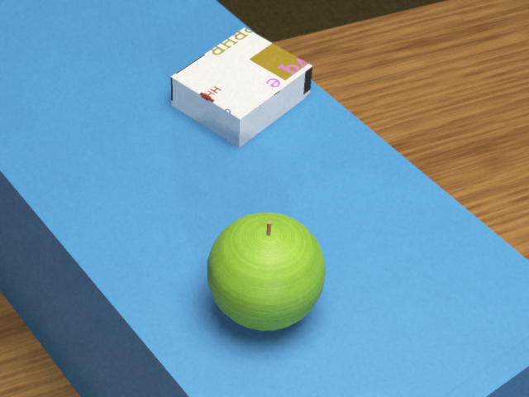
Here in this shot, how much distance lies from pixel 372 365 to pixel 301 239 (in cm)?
9.0

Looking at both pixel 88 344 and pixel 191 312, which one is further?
pixel 88 344

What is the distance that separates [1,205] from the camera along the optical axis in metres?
0.791

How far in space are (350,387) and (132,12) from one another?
40.0 cm

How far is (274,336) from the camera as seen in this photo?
661 millimetres

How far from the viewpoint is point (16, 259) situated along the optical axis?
32.44 inches

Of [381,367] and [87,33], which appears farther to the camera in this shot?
[87,33]

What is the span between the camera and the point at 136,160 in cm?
76.5

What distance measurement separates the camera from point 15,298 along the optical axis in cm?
88.2

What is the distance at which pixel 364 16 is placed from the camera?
2456 millimetres

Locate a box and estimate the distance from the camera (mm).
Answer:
(240, 86), 781 mm

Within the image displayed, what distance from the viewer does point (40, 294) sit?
808 mm

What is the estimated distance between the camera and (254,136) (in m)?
0.786

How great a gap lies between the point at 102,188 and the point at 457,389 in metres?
0.280

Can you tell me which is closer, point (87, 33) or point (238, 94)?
point (238, 94)

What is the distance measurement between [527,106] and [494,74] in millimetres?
58

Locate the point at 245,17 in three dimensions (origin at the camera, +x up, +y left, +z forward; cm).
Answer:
(41.4, 4.4, 243.5)

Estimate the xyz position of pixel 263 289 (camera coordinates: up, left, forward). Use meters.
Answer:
(-0.053, 0.001, 0.618)
